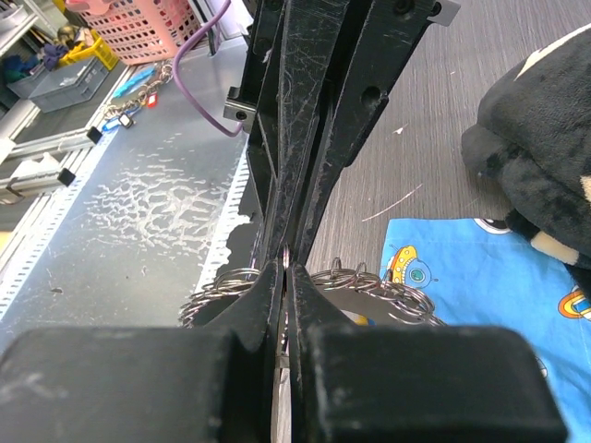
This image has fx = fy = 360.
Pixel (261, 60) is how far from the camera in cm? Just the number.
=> 16.4
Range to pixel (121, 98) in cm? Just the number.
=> 81.3
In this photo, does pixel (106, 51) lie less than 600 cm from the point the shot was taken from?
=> Yes
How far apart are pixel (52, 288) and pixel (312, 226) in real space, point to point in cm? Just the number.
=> 53.8
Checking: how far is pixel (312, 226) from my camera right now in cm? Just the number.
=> 15.2
